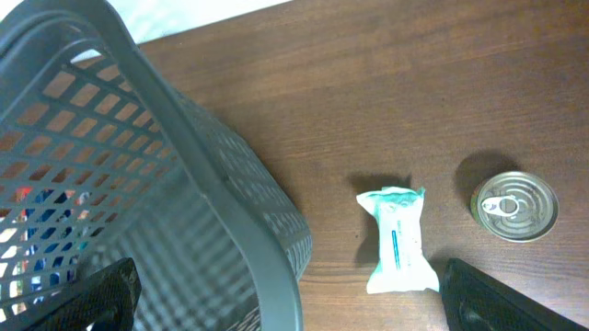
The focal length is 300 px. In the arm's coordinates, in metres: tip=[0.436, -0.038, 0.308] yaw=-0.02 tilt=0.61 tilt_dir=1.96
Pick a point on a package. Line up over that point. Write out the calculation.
Package: at (403, 272)
Going straight down, the gripper lands at: (356, 220)
Error right in the image ≈ 0.054 m
Error up in the image ≈ -0.057 m
Image right, in the arm's axes = (cos(yaw), sin(yaw)) = (cos(-0.02), sin(-0.02)) = (1.000, -0.020)
Image up, in the arm's axes = (-sin(yaw), cos(yaw)) = (0.020, 1.000)
Move = error right · image right + error up · image up = 0.054 · (1.000, -0.020) + (-0.057) · (0.020, 1.000) = (0.053, -0.058) m
Target = tip + move = (0.436, -0.038) + (0.053, -0.058) = (0.489, -0.096) m
Distance to move = √(0.053² + (-0.058)²) = 0.079 m
Lined up to begin with (within 0.02 m)? 0.079 ≥ 0.02, so no
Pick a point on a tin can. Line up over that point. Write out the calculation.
Tin can: at (513, 201)
Going straight down, the gripper lands at: (356, 220)
Error right in the image ≈ 0.172 m
Error up in the image ≈ 0.023 m
Image right, in the arm's axes = (cos(yaw), sin(yaw)) = (cos(-0.02), sin(-0.02)) = (1.000, -0.020)
Image up, in the arm's axes = (-sin(yaw), cos(yaw)) = (0.020, 1.000)
Move = error right · image right + error up · image up = 0.172 · (1.000, -0.020) + 0.023 · (0.020, 1.000) = (0.172, 0.020) m
Target = tip + move = (0.436, -0.038) + (0.172, 0.020) = (0.608, -0.018) m
Distance to move = √(0.172² + 0.020²) = 0.173 m
Lined up to begin with (within 0.02 m)? 0.173 ≥ 0.02, so no
